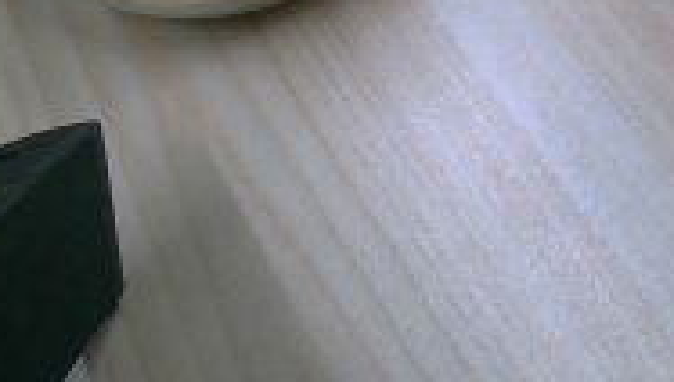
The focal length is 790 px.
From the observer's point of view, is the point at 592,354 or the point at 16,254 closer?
the point at 16,254

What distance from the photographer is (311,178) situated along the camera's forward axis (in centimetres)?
10.5

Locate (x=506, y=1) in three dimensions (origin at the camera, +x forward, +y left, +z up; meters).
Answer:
(0.112, -0.025, 0.028)

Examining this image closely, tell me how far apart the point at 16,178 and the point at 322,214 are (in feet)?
0.13

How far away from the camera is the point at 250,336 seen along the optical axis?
0.323ft

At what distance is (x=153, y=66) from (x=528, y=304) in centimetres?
6.1

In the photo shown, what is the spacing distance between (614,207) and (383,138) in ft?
0.10

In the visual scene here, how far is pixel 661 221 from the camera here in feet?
0.32

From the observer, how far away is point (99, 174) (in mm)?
84

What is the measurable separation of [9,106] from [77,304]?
44mm

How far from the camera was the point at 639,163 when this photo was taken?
10.1cm

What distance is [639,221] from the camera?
98mm

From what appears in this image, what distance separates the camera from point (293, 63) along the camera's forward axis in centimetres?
11.2

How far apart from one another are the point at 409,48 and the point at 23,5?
0.06 m

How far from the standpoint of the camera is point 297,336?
98mm

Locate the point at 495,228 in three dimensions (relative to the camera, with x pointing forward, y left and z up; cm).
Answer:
(10.0, -2.0, -0.5)

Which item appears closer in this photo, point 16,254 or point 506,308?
point 16,254

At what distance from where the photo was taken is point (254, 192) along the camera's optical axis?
105 millimetres

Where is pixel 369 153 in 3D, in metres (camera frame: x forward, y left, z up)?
(0.105, -0.005, 0.005)
